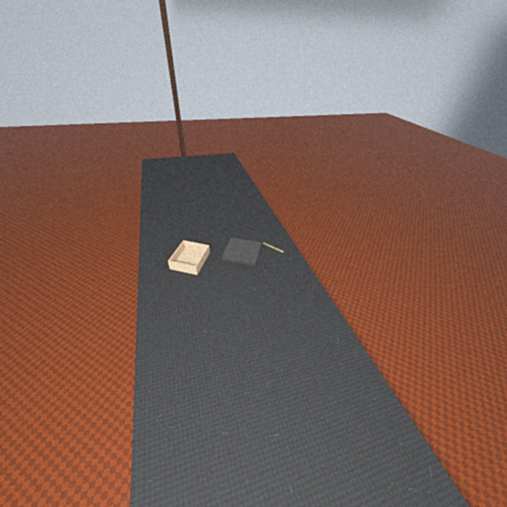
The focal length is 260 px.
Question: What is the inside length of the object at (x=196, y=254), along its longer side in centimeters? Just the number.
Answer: 9.7

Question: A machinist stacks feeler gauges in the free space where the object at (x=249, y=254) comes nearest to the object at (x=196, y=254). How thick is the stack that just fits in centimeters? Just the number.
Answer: 4.9

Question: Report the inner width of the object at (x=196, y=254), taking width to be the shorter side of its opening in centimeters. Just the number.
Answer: 8.3

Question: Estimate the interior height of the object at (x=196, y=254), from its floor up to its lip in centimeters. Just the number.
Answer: 2.9

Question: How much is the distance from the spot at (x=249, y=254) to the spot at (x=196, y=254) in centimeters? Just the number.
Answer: 17.4

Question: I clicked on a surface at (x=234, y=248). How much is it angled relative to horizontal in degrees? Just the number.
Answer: 0

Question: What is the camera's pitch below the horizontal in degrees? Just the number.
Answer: 41

